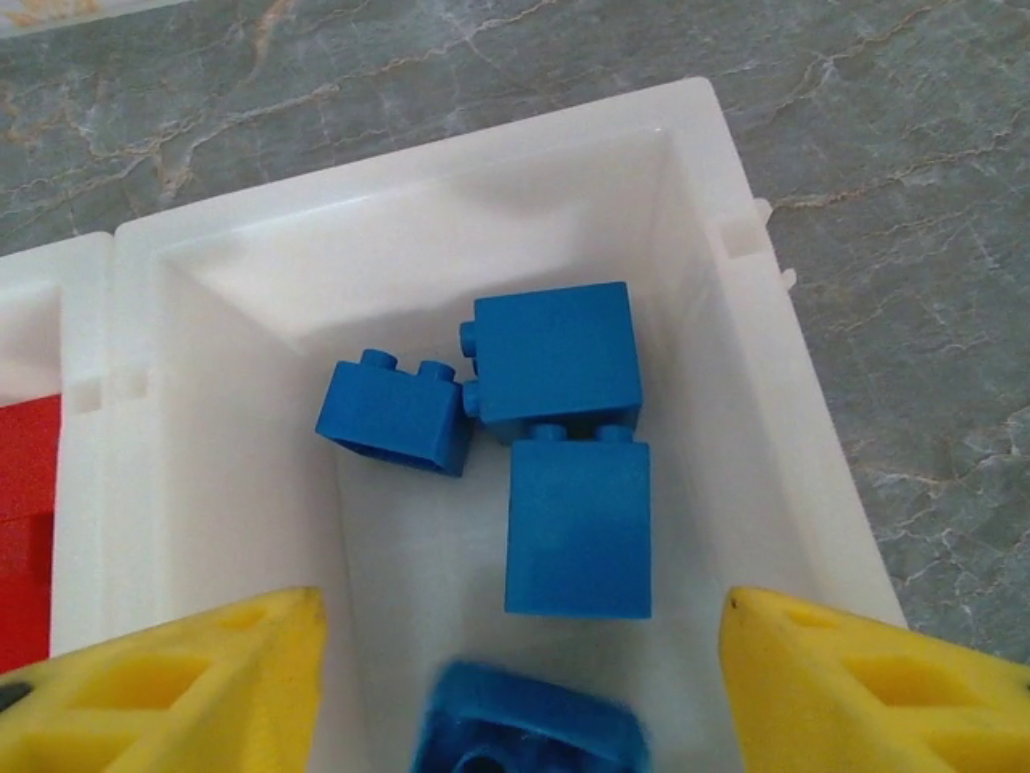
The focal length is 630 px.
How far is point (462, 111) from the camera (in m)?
0.218
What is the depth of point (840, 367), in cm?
17.6
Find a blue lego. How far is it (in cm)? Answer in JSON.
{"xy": [552, 353], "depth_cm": 15.1}
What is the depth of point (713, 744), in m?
0.151
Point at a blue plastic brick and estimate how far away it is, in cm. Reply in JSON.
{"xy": [388, 414], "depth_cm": 15.4}
